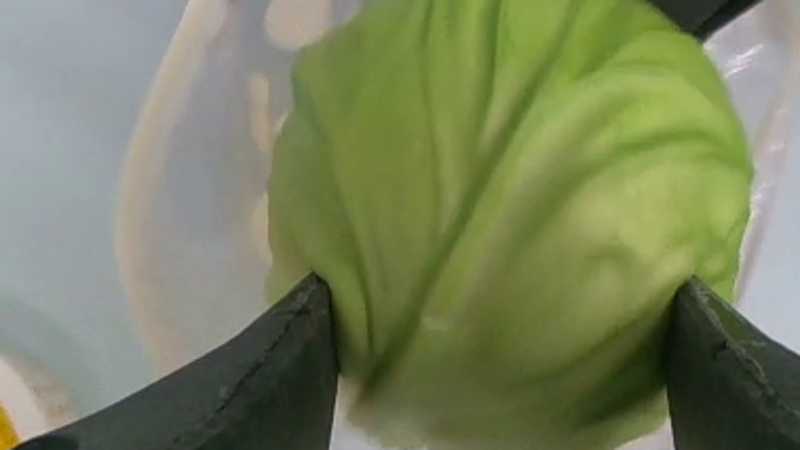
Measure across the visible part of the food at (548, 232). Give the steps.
Actual size ≈ 8.0 cm
Edges: (272, 168), (733, 275)
Size in pixels = √((733 − 272)² + (275 − 168)²) = 473 px
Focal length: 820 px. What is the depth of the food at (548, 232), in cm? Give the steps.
Depth = focal length × actual size / size in pixels = 820 × 8.0 / 473 = 13.9 cm
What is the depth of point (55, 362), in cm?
37.8
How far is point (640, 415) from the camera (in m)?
0.139
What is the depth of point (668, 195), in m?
0.130
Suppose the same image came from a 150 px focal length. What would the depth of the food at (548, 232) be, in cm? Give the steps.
Depth = focal length × actual size / size in pixels = 150 × 8.0 / 473 = 2.5 cm
